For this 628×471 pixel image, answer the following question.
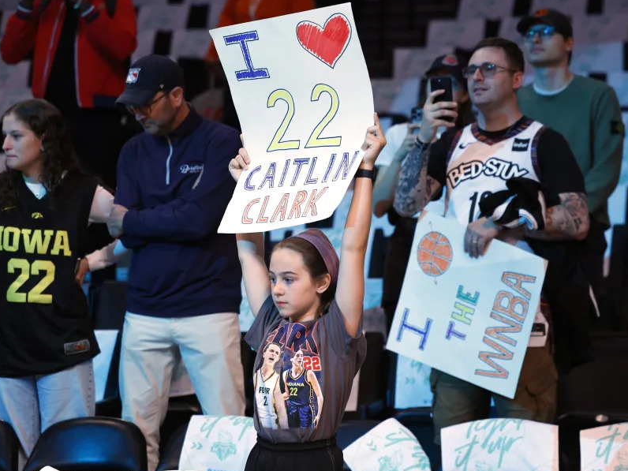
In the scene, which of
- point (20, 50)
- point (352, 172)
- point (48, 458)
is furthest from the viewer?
point (20, 50)

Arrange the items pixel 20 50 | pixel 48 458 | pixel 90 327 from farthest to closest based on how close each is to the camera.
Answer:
1. pixel 20 50
2. pixel 90 327
3. pixel 48 458

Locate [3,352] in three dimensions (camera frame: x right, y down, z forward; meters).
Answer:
(-1.19, 0.45, 7.11)

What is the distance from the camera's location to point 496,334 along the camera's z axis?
648 centimetres

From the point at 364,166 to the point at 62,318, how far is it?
2.68 meters

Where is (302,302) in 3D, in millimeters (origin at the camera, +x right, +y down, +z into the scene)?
(-30, 177, 4918)

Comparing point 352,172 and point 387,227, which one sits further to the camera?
point 387,227

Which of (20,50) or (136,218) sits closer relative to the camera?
(136,218)

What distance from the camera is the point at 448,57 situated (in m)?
7.77

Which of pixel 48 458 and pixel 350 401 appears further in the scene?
pixel 350 401

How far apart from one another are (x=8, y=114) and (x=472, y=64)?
1896 mm

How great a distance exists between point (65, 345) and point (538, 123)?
1994 mm

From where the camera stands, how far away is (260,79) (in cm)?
506

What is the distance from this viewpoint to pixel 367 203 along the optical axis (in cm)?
485

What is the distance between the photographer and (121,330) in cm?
908

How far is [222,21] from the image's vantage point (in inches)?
465

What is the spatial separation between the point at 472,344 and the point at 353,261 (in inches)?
71.7

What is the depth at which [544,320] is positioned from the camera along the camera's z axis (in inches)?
260

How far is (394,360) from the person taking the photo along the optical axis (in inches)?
351

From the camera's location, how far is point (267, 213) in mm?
4680

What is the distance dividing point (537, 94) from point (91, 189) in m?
2.41

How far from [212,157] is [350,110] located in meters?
2.60

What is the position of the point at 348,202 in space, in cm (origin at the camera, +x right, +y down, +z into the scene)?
(22, -21, 1167)
